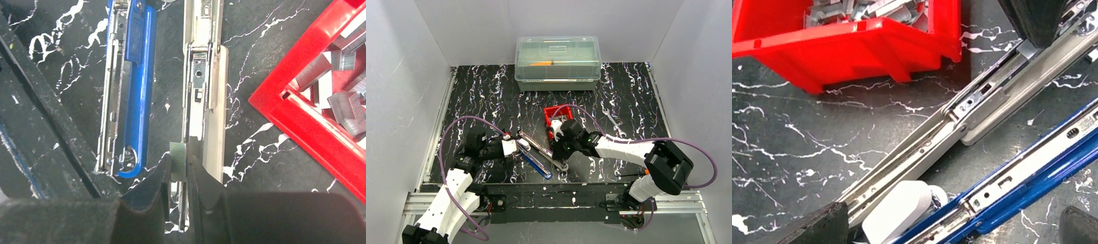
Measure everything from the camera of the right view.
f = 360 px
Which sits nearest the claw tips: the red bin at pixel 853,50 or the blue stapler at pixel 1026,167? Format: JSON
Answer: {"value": "blue stapler"}
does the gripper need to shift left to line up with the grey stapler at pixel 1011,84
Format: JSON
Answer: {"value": false}
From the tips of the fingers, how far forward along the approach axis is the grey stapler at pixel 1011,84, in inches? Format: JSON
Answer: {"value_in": 5.5}
